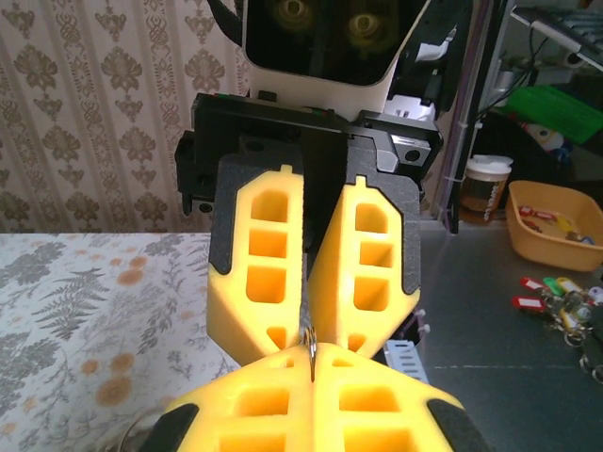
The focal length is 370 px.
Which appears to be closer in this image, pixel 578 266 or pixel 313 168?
pixel 313 168

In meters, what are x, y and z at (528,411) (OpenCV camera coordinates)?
(0.267, 0.222, 0.435)

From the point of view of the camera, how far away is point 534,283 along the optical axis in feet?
2.02

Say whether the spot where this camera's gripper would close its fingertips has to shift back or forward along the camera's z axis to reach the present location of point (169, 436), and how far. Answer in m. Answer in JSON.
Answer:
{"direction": "back", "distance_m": 0.038}

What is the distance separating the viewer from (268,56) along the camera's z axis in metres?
0.12

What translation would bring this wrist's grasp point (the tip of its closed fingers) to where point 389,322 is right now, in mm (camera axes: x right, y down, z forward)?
(22, -7, 11)

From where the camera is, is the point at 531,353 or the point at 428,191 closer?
the point at 531,353

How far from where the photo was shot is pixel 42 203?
0.76 meters

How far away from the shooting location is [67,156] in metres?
0.70

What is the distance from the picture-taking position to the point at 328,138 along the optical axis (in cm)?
13.1

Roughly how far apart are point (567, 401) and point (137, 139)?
2.573 feet

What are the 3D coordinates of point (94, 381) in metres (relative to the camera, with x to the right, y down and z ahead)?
(-0.259, 0.192, 0.448)

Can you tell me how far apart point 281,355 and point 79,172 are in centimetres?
78.8

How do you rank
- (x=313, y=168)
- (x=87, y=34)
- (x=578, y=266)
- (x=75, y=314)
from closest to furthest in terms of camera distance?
1. (x=313, y=168)
2. (x=75, y=314)
3. (x=87, y=34)
4. (x=578, y=266)

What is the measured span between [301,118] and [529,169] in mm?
875

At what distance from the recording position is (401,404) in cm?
6.3

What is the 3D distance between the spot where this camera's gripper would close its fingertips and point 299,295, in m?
0.02

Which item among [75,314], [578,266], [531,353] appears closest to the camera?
[531,353]

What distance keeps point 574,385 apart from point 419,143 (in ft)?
1.63

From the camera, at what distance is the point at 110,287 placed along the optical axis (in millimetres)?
592

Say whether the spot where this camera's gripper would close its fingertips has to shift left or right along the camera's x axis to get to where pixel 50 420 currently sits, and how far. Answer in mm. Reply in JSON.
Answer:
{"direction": "left", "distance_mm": 286}

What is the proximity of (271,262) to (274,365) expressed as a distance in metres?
0.03

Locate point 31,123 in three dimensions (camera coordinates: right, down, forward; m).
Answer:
(-0.501, -0.189, 0.666)

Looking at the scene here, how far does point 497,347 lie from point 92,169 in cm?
77.4

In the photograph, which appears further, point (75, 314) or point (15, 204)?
point (15, 204)

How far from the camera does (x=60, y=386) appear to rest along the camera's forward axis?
0.44 m

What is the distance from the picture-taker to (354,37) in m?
0.10
